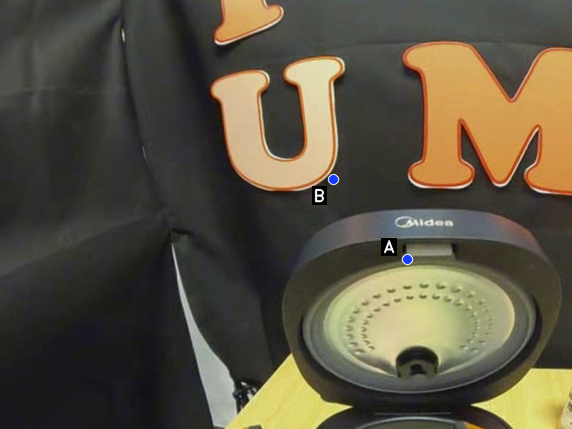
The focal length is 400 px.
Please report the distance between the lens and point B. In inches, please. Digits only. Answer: 31.4
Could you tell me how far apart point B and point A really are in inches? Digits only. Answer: 22.4
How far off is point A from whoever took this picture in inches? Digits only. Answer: 9.5
